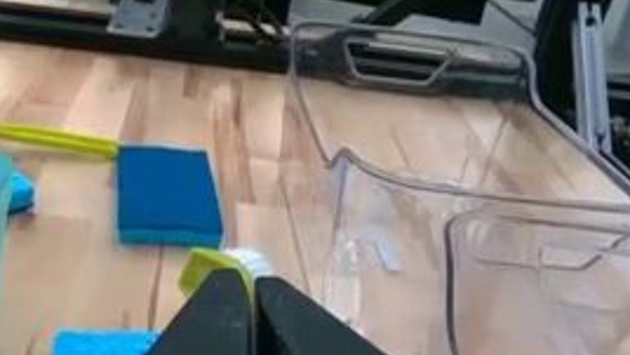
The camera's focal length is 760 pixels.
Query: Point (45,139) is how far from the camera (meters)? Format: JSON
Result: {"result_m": 0.611}
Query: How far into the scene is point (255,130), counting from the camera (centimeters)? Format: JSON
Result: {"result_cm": 73.4}
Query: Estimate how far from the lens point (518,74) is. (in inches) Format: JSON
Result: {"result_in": 37.5}
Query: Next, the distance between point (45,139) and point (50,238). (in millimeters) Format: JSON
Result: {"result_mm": 147}
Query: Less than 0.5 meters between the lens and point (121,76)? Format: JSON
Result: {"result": false}
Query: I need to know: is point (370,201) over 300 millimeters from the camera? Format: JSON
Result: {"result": true}
